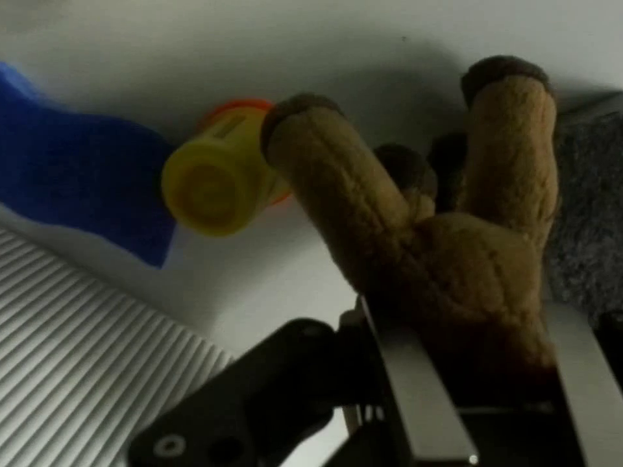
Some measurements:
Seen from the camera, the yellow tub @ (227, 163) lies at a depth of 17.7 cm.
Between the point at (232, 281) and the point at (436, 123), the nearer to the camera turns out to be the point at (436, 123).
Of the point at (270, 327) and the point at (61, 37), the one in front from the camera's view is the point at (61, 37).
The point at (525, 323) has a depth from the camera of 10.2 cm.
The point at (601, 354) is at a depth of 10.2 cm.
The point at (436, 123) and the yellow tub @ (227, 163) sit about 9.1 cm from each other.
